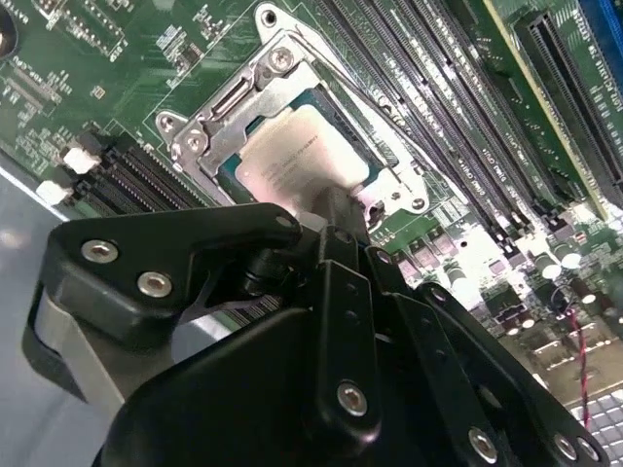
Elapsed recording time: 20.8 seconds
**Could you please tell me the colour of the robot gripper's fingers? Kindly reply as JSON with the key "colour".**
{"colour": "black"}

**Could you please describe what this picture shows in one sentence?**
A robotic hand reaches over a computer motherboard, with its fingers at a square metallic processor in a socket.

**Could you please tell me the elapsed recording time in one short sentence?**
The elapsed recording time is 20.8 seconds.

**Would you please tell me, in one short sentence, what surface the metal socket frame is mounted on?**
It is mounted on a circuit board.

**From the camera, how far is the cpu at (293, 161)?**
154 millimetres.

